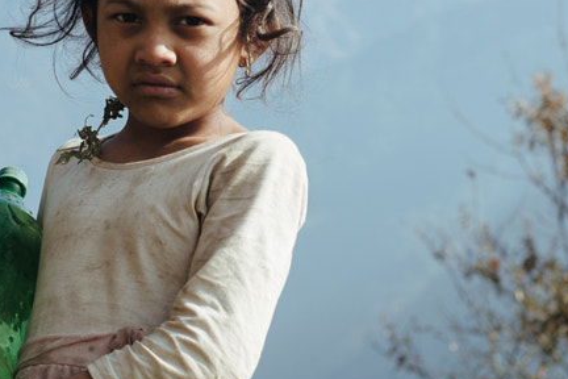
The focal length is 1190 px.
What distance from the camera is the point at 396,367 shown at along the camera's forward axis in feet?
24.7

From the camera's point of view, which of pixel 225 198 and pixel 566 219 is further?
pixel 566 219

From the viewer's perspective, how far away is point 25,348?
1.53 metres

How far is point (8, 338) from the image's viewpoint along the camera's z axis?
1.52 meters

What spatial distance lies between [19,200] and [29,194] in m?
0.12

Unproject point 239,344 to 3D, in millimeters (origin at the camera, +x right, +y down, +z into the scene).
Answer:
(-52, 178, 1392)

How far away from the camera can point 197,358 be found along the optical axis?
1347mm

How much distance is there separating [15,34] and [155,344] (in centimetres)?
70

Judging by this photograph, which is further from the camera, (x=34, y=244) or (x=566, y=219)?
(x=566, y=219)

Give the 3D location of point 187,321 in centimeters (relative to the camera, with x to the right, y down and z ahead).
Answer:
(-11, 15, 136)

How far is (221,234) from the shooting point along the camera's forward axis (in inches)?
57.7

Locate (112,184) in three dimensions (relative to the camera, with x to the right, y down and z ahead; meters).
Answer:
(-0.23, -0.01, 1.59)

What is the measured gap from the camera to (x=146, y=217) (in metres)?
1.53

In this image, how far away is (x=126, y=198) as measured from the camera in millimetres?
1553

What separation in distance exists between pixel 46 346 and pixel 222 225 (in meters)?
0.27

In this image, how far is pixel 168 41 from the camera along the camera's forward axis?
1.55 m

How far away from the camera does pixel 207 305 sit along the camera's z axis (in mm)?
1383

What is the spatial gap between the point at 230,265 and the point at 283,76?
55 cm

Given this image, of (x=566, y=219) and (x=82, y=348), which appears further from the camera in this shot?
(x=566, y=219)

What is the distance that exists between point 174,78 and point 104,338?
0.35 metres

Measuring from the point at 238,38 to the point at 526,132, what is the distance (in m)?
6.43
